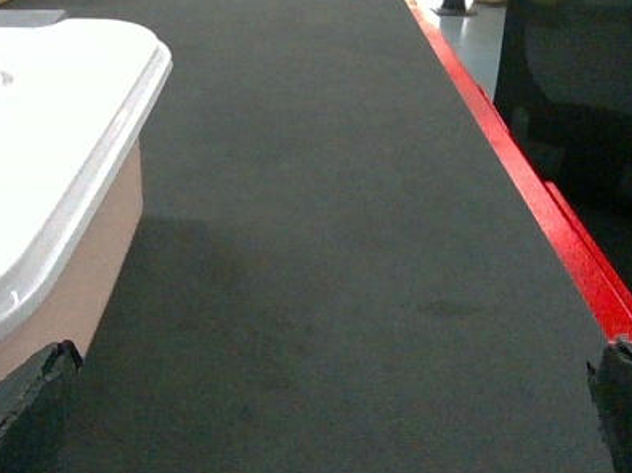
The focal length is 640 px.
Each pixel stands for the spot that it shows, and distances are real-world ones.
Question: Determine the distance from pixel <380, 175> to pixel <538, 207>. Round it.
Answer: 15 centimeters

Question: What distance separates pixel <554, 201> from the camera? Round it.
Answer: 60 centimeters

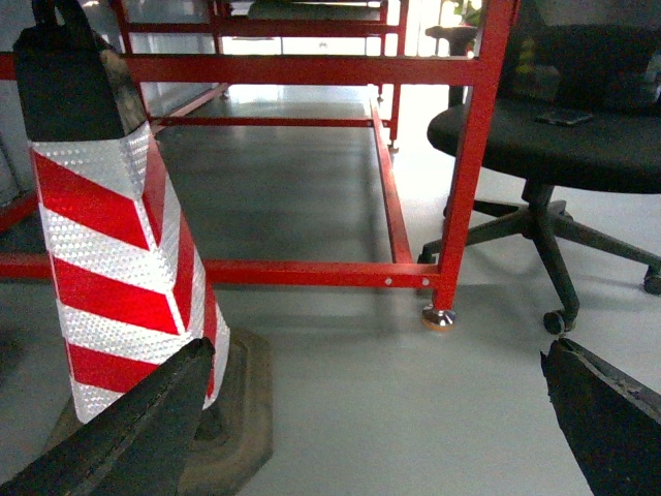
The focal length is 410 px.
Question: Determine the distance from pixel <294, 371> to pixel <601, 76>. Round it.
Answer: 107 centimeters

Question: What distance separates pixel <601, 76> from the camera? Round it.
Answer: 108 centimeters

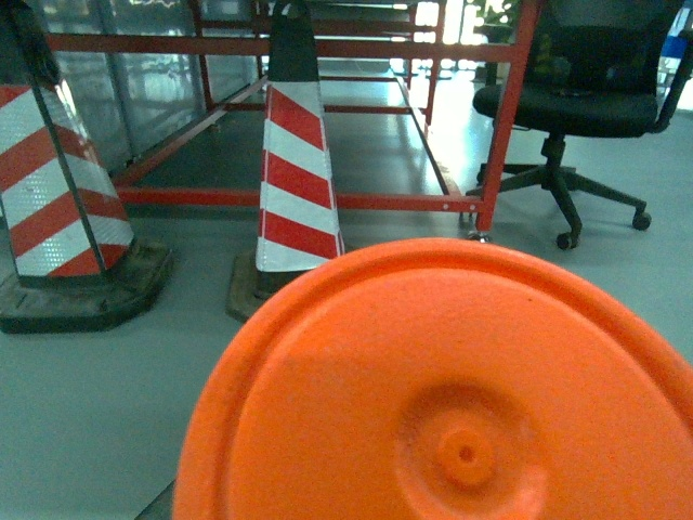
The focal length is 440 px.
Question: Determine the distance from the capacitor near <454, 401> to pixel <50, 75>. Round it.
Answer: 110 centimeters

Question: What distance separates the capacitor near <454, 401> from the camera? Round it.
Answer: 8 centimeters

